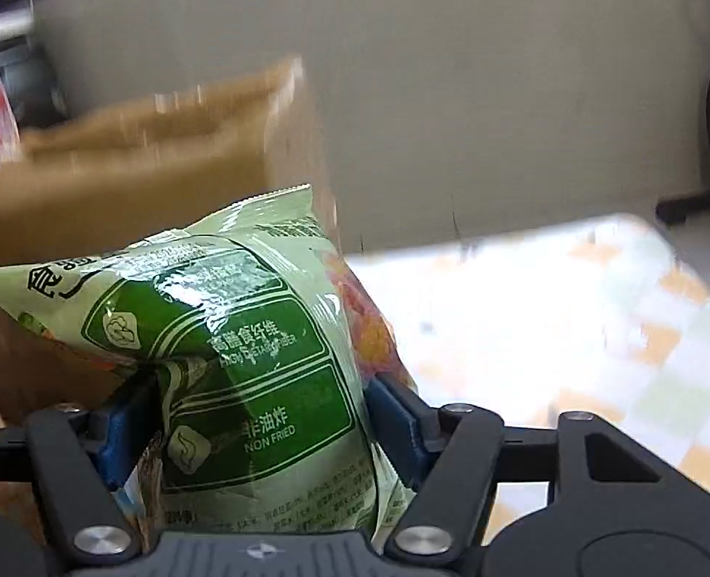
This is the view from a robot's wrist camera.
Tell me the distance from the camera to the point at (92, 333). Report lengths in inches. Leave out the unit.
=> 4.0
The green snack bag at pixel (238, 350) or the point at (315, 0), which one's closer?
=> green snack bag at pixel (238, 350)
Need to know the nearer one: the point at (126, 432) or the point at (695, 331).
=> point at (126, 432)
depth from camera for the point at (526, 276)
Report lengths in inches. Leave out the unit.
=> 20.8
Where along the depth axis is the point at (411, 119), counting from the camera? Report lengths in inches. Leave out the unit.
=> 59.9
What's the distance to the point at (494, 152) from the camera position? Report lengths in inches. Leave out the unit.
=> 62.4
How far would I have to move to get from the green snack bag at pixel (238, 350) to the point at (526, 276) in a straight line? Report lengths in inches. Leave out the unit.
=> 18.3
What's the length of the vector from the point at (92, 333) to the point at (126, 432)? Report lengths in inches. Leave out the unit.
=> 0.9
